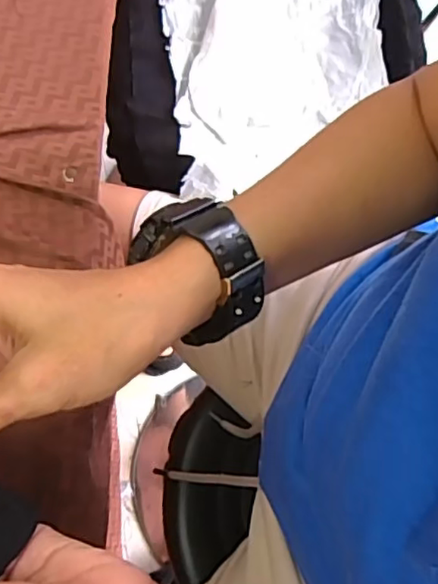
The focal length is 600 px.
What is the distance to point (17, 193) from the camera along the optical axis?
0.445 metres

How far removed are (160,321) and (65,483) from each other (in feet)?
0.693

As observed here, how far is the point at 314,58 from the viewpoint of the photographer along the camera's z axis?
65.8 cm

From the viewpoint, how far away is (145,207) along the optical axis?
0.581 m

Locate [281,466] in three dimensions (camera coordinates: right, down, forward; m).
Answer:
(0.043, 0.123, 0.439)

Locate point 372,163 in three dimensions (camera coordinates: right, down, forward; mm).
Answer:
(78, -67, 320)

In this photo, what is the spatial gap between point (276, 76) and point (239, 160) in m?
0.111

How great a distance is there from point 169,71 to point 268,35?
0.115 metres

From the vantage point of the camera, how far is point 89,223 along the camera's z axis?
1.459 ft

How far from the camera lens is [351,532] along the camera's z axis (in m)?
0.353

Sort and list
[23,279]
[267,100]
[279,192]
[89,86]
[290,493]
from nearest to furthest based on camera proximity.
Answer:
[23,279], [279,192], [290,493], [89,86], [267,100]

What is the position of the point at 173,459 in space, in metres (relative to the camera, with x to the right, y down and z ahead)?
(-0.045, 0.158, 0.575)

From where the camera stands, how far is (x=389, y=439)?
313mm

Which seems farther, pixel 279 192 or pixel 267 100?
pixel 267 100

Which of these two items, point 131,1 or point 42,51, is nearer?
point 42,51

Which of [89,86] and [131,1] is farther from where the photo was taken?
[131,1]

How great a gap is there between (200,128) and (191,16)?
0.149 meters

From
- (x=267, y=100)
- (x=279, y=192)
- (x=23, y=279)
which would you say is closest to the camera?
(x=23, y=279)

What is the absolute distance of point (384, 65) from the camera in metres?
0.658

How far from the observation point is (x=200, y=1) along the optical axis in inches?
26.38

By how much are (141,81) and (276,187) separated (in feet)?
1.331

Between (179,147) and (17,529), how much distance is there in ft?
1.438

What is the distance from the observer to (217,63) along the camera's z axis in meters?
0.633
